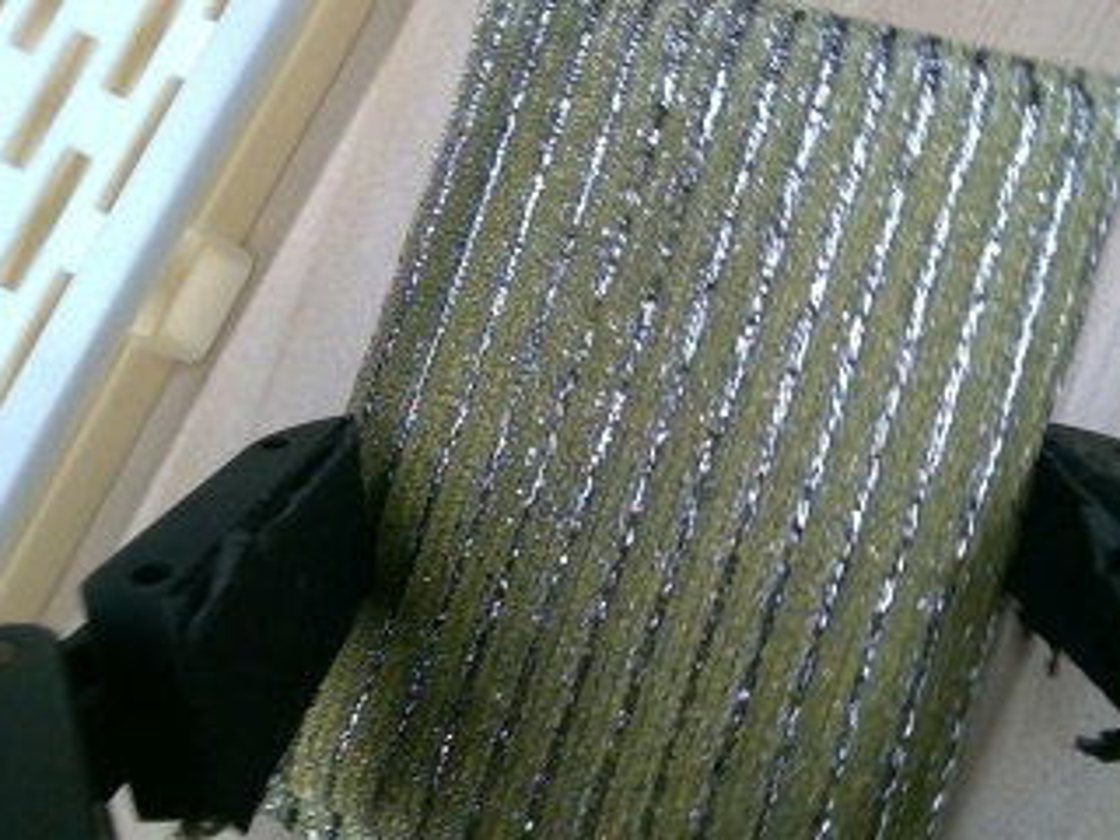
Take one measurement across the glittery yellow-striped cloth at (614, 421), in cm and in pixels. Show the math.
Real size ≈ 7.8 cm
Edge pixels: (374, 344), (1007, 548)
Apparent size = √((1007 - 374)² + (548 - 344)²) = 665 px
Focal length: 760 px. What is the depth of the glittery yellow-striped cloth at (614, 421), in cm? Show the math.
Depth = focal length × real size / apparent size = 760 × 7.8 / 665 = 8.9 cm
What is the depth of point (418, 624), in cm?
9.0
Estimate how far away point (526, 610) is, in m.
0.088
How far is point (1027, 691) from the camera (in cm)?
10.1
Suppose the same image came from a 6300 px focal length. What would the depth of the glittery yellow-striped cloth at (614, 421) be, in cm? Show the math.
Depth = focal length × real size / apparent size = 6300 × 7.8 / 665 = 73.9 cm
